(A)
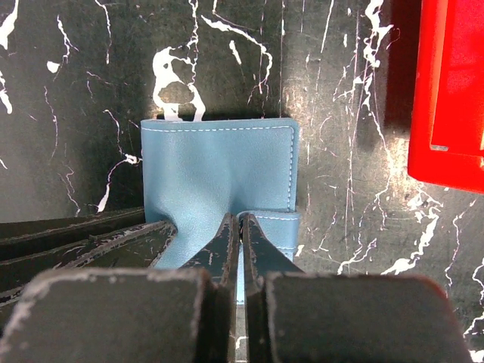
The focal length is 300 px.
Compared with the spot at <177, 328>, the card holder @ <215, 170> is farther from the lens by 11.5 centimetres.
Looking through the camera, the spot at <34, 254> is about 11.1 centimetres away.
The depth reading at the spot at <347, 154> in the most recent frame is 15.6 centimetres.
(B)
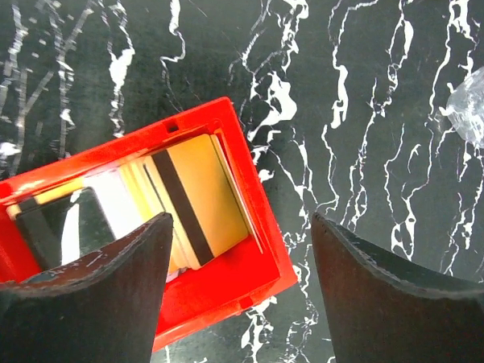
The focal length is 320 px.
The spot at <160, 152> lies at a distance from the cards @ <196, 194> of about 3.9 centimetres.
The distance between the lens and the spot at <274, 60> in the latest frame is 25.3 centimetres.
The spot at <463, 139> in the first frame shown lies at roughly 11.1 centimetres from the camera.
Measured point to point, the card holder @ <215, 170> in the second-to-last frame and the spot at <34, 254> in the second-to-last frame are 8.2 centimetres apart.
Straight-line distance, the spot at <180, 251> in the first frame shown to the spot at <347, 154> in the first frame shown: 10.4 centimetres.
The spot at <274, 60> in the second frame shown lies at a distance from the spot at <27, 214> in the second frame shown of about 20.8 centimetres.
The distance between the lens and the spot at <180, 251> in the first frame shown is 16.2 centimetres.
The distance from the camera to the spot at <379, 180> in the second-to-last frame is 16.0 centimetres.
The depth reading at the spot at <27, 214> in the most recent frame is 20.2 centimetres.
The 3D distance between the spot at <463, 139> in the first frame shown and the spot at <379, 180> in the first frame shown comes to 5.2 centimetres.
